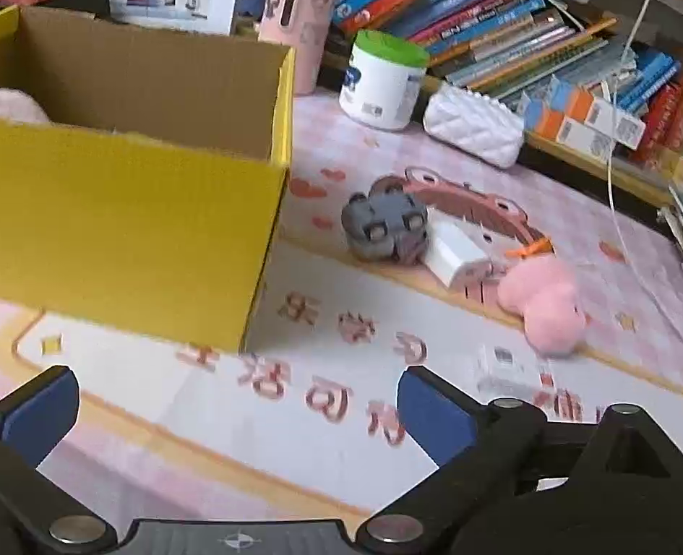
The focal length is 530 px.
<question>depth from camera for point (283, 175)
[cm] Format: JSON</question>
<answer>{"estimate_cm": 22.9}</answer>
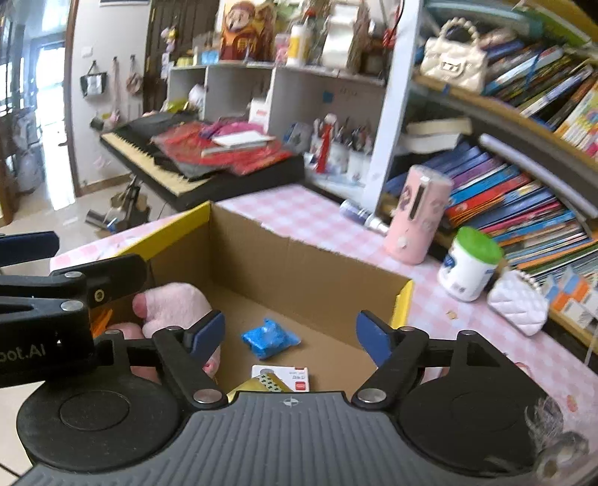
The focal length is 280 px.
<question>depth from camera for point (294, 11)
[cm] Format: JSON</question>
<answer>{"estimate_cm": 74.6}</answer>
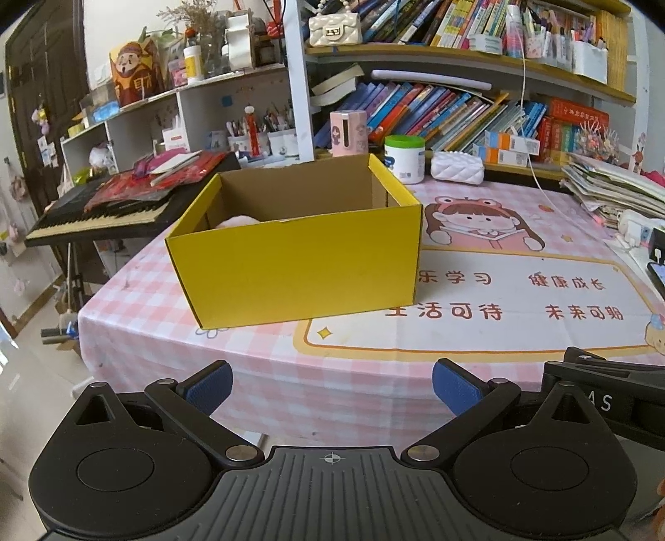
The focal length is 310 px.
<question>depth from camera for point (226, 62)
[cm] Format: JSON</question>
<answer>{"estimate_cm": 72.4}</answer>
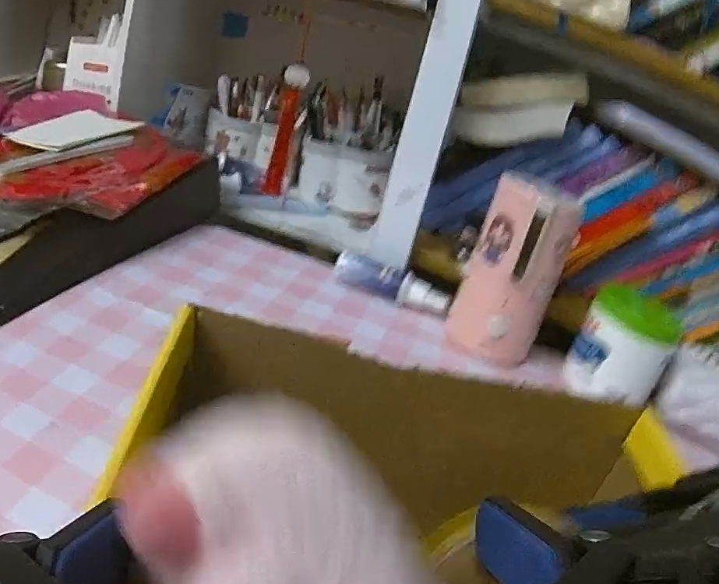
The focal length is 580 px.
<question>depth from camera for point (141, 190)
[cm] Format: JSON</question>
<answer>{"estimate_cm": 53.7}</answer>
